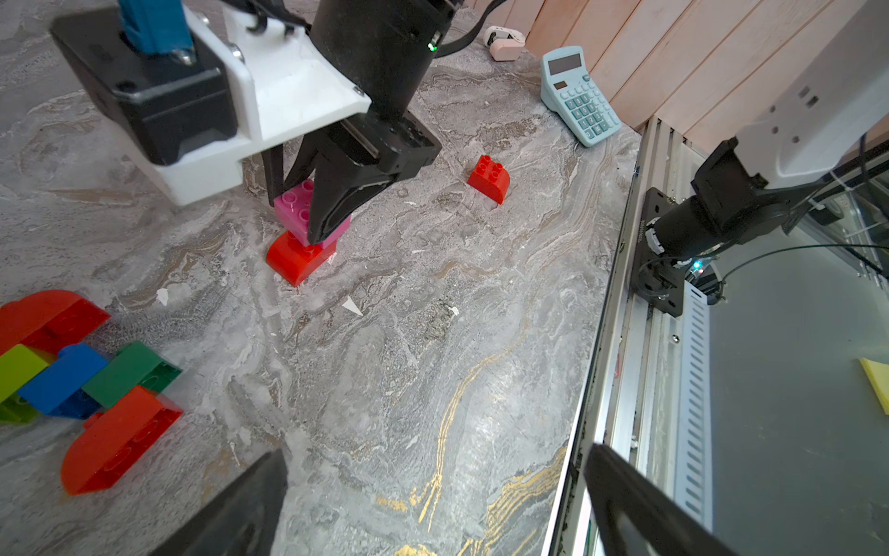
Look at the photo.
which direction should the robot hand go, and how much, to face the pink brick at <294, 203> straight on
left 96 millimeters, then up 38 millimeters
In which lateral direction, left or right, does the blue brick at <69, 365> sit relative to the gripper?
left
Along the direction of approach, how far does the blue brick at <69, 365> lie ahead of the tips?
around 69 millimeters
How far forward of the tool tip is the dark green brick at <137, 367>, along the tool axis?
around 75 millimeters
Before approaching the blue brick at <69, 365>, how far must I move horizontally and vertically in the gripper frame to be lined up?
left 197 millimeters, then down 24 millimeters
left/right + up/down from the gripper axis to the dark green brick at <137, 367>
left 169 millimeters, then down 31 millimeters
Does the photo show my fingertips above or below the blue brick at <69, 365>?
below
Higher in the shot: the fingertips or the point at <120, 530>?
the fingertips
